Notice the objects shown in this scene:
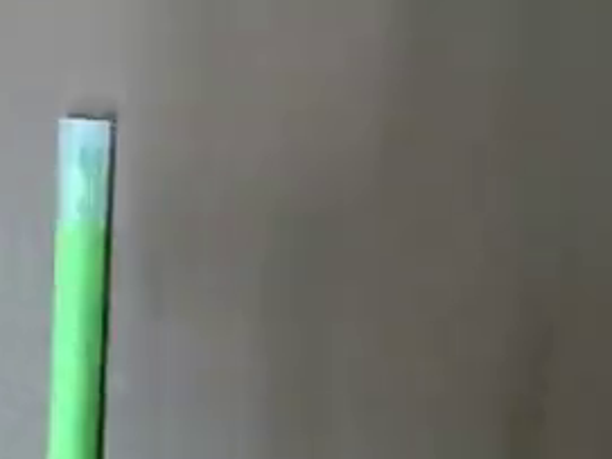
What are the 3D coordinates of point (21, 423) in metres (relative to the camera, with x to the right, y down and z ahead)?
(-0.090, 0.062, 0.272)

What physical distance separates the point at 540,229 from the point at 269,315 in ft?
0.28

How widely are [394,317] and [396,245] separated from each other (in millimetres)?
22

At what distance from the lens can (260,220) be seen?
265 millimetres

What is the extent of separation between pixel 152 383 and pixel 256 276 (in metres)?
0.05

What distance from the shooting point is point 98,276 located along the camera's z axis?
26.3 centimetres

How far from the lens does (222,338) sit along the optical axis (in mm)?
270

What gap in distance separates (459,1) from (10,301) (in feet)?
0.53

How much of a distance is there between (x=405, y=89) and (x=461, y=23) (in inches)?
0.97

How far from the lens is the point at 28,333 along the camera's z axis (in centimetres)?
26.8

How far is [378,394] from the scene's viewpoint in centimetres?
27.4

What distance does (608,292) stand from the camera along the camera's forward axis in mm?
271

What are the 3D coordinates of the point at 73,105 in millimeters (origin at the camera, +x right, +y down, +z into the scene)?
(-70, -37, 259)

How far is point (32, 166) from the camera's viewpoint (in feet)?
0.86

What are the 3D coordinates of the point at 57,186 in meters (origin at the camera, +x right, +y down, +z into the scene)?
(-0.076, -0.013, 0.262)

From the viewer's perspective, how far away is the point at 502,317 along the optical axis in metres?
0.27

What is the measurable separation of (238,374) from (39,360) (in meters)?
0.06

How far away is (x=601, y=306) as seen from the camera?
272 mm
